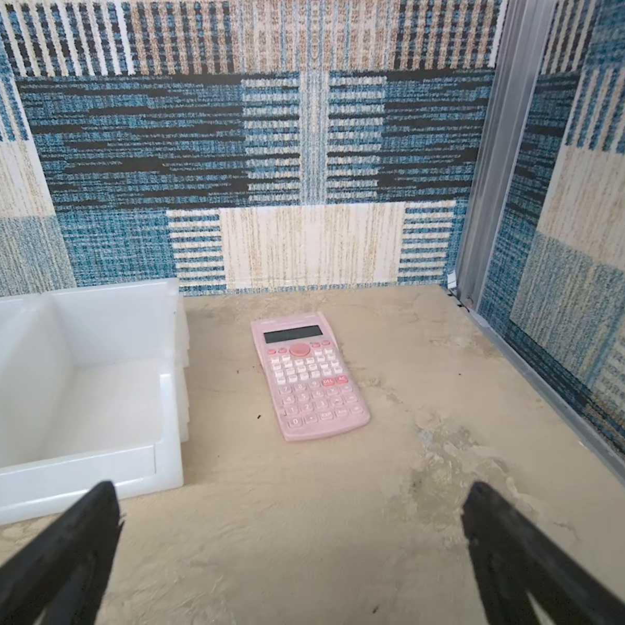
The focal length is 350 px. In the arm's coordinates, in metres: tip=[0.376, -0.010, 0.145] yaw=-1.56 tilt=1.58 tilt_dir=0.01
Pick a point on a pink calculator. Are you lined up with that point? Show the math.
Pink calculator: at (309, 379)
Spot straight below the gripper: below the image
Error right in the image ≈ 0.015 m
Error up in the image ≈ 0.194 m
Image right, in the arm's axes = (cos(yaw), sin(yaw)) = (cos(-1.56), sin(-1.56)) = (0.011, -1.000)
Image up, in the arm's axes = (-sin(yaw), cos(yaw)) = (1.000, 0.011)
Move = error right × image right + error up × image up = 0.015 × (0.011, -1.000) + 0.194 × (1.000, 0.011) = (0.194, -0.013) m
New position = tip + move = (0.376, -0.010) + (0.194, -0.013) = (0.570, -0.023) m
Distance to move = √(0.194² + (-0.013)²) = 0.194 m
Lined up (within 0.02 m)? 0.194 ≥ 0.02, so no
